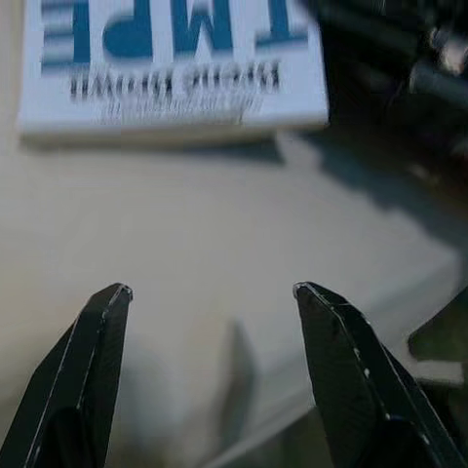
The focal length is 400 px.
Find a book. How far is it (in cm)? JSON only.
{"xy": [186, 70], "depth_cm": 16.4}
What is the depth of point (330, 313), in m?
0.087
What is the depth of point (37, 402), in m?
0.066
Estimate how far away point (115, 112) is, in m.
0.162
